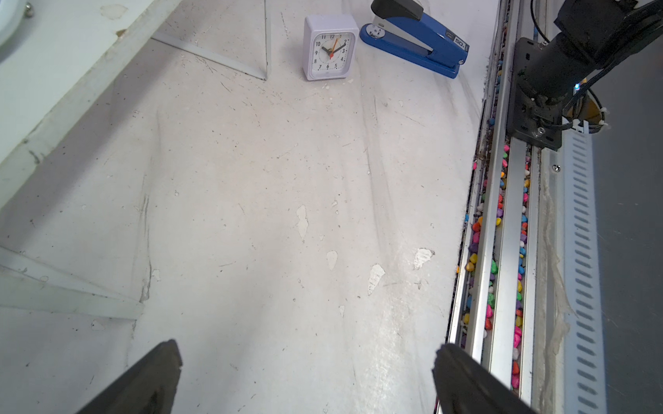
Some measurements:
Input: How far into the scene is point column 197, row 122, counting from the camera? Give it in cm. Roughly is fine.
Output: About 30 centimeters.
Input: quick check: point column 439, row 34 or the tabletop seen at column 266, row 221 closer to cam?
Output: The tabletop seen at column 266, row 221.
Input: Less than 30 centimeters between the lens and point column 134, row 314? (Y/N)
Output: Y.
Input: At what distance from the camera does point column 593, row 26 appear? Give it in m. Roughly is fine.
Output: About 0.30 meters.
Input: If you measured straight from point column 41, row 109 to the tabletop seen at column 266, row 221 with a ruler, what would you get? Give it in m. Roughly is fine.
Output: About 0.18 meters.
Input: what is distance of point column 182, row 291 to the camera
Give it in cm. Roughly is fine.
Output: About 23 centimeters.
